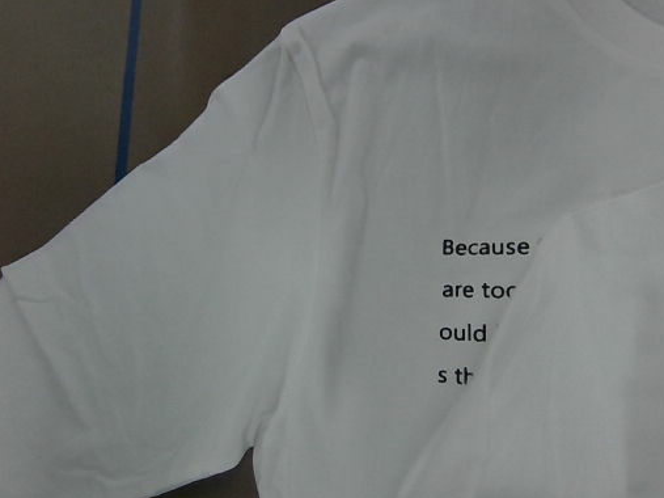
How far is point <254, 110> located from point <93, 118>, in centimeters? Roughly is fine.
14 centimeters
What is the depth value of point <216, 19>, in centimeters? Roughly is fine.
41 centimeters
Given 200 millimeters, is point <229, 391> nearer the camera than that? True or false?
false
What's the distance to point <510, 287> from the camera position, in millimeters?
312 millimeters
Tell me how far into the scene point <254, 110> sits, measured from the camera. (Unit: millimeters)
385 millimeters
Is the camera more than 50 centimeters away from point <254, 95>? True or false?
false
